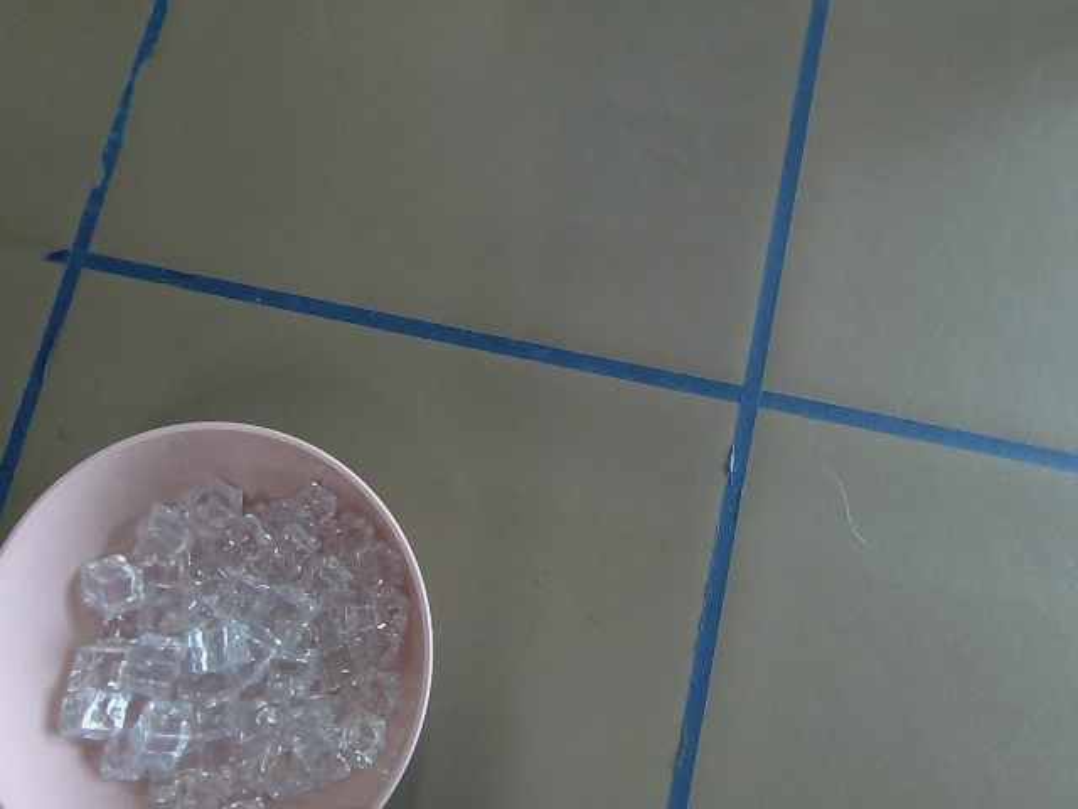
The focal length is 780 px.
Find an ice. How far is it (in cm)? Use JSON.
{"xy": [110, 580], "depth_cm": 39.0}
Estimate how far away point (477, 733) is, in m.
0.417
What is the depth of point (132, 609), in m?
0.389
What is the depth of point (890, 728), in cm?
41.4
